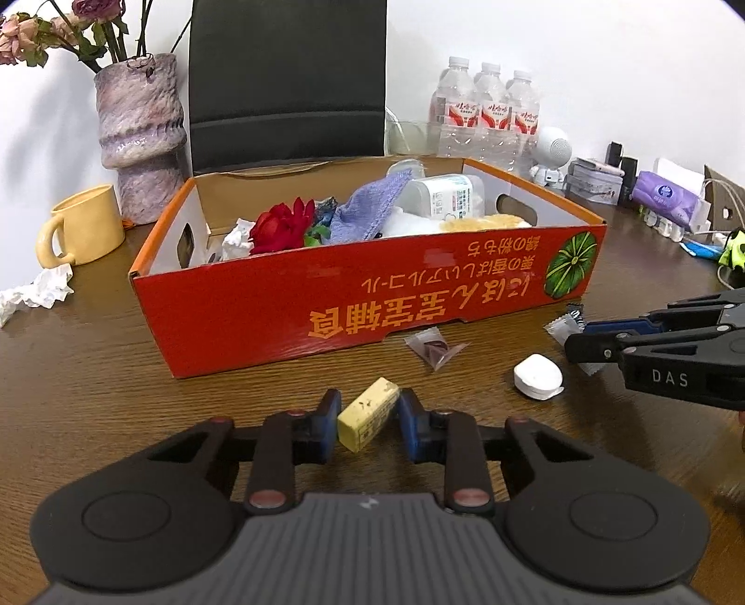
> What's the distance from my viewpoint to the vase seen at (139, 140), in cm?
It's 33.2 centimeters away.
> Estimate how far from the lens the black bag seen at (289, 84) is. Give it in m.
It's about 0.354 meters away.
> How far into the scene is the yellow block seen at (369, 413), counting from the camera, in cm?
Approximately 14.0 centimeters.
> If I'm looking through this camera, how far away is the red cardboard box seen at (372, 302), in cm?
Approximately 19.1 centimeters.
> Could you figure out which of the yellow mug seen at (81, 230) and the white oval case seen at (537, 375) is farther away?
I'd go with the yellow mug.
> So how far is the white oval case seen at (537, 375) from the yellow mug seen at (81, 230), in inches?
Estimated: 18.2 inches.
